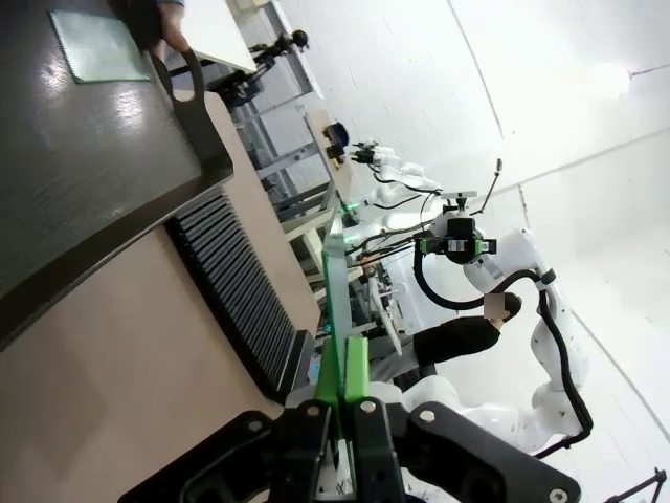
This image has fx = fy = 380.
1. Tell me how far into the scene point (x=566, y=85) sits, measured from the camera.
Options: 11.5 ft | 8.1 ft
11.5 ft
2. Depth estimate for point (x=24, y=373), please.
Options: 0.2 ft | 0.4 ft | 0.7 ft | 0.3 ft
0.7 ft
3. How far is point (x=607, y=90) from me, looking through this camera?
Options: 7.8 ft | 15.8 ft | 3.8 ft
7.8 ft
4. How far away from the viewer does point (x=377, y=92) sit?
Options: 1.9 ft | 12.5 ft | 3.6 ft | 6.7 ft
12.5 ft
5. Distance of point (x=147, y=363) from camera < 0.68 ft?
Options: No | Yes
No
